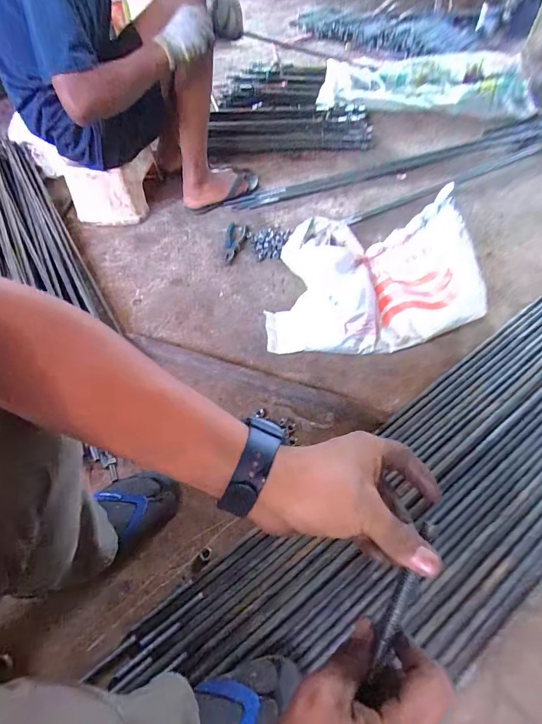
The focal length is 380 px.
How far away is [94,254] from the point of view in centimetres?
112.3

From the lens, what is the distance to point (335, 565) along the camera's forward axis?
581mm

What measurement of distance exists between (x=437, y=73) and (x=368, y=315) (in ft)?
4.982

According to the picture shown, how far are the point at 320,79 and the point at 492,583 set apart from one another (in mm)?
1805

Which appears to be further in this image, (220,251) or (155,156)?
(155,156)

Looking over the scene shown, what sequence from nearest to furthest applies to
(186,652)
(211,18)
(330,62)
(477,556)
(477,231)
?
(186,652) < (477,556) < (211,18) < (477,231) < (330,62)

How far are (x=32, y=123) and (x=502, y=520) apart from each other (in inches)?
52.57

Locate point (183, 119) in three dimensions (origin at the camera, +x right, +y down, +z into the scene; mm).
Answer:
(-239, -664, 1046)

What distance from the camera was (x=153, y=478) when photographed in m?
0.668

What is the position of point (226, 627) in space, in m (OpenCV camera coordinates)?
(-0.065, 0.381, 0.547)

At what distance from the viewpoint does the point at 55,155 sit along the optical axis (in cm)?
139.0

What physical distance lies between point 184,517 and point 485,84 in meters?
1.840

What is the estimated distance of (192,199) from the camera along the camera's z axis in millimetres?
1163

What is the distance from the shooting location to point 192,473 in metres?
0.236

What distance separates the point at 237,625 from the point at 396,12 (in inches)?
102.20

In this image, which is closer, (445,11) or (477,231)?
(477,231)

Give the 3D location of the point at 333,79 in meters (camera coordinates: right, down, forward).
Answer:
(0.250, -1.134, 1.533)

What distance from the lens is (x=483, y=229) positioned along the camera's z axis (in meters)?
1.062

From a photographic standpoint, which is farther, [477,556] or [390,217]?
[390,217]

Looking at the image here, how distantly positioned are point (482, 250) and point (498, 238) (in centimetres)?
7.7

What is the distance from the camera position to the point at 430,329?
0.813 metres

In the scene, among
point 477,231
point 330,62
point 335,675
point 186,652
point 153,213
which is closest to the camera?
point 335,675

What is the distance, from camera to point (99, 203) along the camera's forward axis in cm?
109.8
